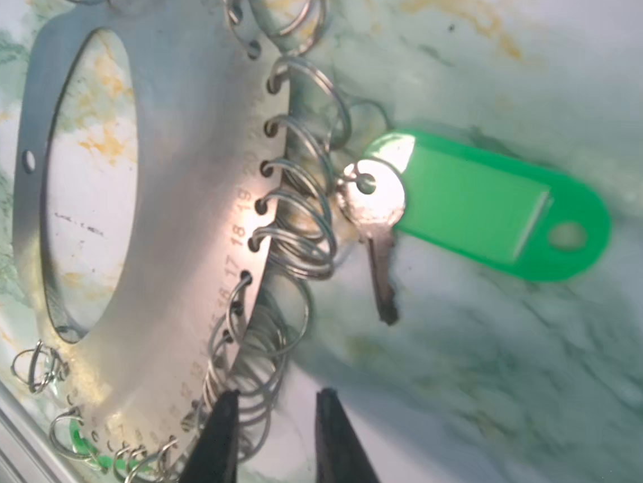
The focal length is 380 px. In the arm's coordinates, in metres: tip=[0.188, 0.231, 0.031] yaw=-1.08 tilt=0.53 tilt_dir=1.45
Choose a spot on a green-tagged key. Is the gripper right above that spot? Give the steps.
Green-tagged key: pixel (463, 207)
Spot straight below the gripper: (298, 366)
Offset right in the picture ≈ 0.040 m
Offset up in the picture ≈ 0.050 m
Picture right, in the arm's axes = (cos(yaw), sin(yaw)) = (cos(-1.08), sin(-1.08)) = (0.471, -0.882)
Picture up, in the arm's axes = (-sin(yaw), cos(yaw)) = (0.882, 0.471)
Move = offset right * picture right + offset up * picture up = 0.040 * (0.471, -0.882) + 0.050 * (0.882, 0.471) = (0.063, -0.012) m
Goal = tip + move = (0.188, 0.231) + (0.063, -0.012) = (0.251, 0.219) m
Distance to move = sqrt(0.063^2 + (-0.012)^2) = 0.064 m
Lined up (within 0.02 m)? 0.064 >= 0.02, so no
